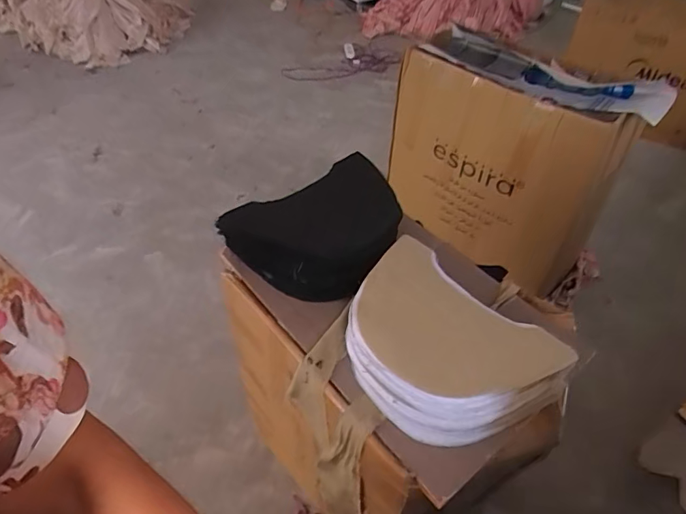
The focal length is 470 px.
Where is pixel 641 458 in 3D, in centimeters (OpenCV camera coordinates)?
(78.8, 53.2, 124.2)

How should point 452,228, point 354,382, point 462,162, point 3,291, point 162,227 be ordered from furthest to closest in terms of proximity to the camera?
1. point 162,227
2. point 452,228
3. point 462,162
4. point 354,382
5. point 3,291

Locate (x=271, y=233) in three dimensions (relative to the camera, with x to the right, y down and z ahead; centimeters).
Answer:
(-11.9, -3.9, 78.6)

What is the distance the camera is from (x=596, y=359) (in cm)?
148.8

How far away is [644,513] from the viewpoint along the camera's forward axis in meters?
1.133

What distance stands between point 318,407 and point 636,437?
1043mm

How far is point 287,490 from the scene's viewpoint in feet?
3.900

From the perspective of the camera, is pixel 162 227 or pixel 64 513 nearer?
pixel 64 513

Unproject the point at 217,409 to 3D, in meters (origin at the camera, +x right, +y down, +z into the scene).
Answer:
(-0.355, 0.431, 1.328)

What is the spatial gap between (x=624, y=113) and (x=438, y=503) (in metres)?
1.031

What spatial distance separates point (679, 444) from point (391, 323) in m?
1.049

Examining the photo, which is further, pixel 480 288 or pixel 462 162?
pixel 462 162

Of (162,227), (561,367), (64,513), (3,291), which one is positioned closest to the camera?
(3,291)

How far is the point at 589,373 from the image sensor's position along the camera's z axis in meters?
1.469

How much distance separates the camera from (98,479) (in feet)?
0.917

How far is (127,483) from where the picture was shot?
0.286 meters

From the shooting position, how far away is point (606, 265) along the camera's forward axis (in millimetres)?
1734

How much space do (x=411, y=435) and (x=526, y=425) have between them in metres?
0.166

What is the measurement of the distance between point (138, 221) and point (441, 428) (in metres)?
1.583

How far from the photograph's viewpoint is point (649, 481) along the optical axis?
3.913 ft

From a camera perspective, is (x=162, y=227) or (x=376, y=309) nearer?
(x=376, y=309)

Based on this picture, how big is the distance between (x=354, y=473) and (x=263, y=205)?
463 millimetres

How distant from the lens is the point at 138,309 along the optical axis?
158.4cm
